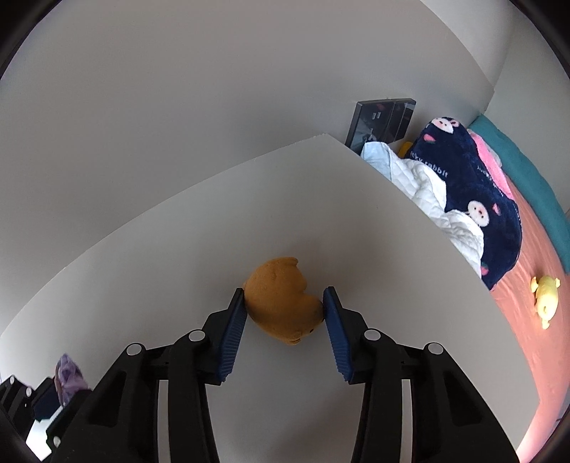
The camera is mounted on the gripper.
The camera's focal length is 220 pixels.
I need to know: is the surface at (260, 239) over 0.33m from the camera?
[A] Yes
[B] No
[B] No
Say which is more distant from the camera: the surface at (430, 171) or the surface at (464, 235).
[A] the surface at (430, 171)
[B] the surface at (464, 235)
[A] the surface at (430, 171)
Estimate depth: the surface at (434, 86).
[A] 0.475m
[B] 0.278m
[B] 0.278m
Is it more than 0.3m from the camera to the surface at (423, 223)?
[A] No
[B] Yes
[A] No
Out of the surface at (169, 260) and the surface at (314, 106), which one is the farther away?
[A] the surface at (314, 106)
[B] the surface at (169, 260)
[A] the surface at (314, 106)
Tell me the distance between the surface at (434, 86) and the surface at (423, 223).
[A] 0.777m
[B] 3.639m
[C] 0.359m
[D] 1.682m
[C] 0.359m
